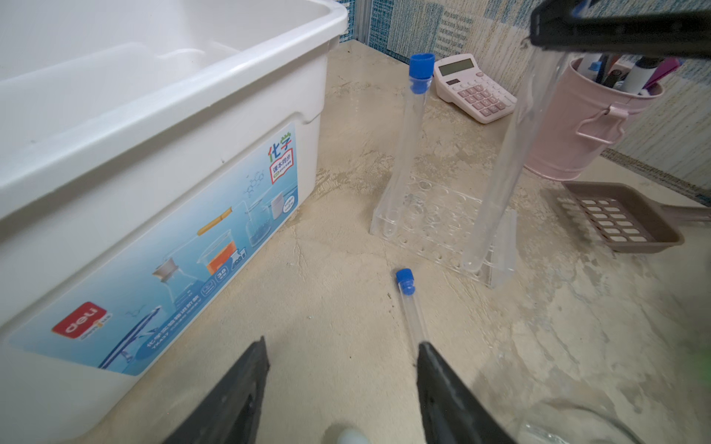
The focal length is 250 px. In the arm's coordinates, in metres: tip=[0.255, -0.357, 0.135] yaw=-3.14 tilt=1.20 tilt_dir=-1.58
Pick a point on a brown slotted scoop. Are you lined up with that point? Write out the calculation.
Brown slotted scoop: pixel (630, 221)
Going straight down, the gripper lands at: (332, 405)
Offset right in the picture: about 0.364 m
Offset up in the picture: about 0.170 m
Picture right, in the arm's axes = (cos(yaw), sin(yaw)) = (cos(-3.14), sin(-3.14)) = (-1.000, -0.002)
Picture up, in the arm's axes = (-sin(yaw), cos(yaw)) = (0.002, -1.000)
Move = offset right * picture right + offset up * picture up = 0.364 * (-1.000, -0.002) + 0.170 * (0.002, -1.000) = (-0.364, -0.171) m
Target = tip + move = (0.255, -0.357) + (-0.364, -0.171) = (-0.109, -0.528) m
Length of the move = sqrt((-0.364)^2 + (-0.171)^2) = 0.402 m
Lined up (within 0.02 m)? 0.402 >= 0.02, so no
